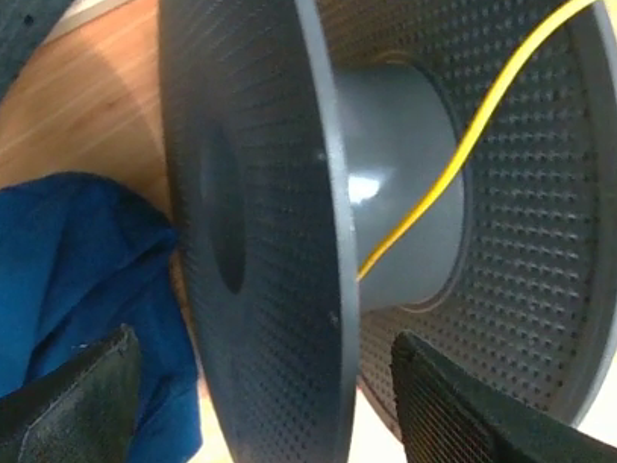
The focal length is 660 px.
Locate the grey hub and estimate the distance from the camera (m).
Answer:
(399, 178), 0.183 m

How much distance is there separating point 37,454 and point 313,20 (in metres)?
0.085

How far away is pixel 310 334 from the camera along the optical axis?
134 mm

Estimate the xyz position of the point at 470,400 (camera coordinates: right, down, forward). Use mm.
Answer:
(25, 26, 100)

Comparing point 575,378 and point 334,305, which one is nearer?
point 334,305

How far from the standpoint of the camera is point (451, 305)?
0.193m

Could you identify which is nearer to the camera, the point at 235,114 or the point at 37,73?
the point at 235,114

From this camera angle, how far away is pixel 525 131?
0.533ft

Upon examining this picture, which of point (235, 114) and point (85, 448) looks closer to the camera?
point (85, 448)

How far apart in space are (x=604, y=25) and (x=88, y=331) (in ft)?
0.612

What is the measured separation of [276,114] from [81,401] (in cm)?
6.8

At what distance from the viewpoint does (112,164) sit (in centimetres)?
29.9

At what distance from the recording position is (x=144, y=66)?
312 millimetres

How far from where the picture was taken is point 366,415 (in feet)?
1.041

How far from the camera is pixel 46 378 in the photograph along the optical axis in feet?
0.352

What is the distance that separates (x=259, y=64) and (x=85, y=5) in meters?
0.184

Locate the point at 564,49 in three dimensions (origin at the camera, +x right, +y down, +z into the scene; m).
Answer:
(0.056, -0.040, 0.150)

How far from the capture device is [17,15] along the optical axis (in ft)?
0.801
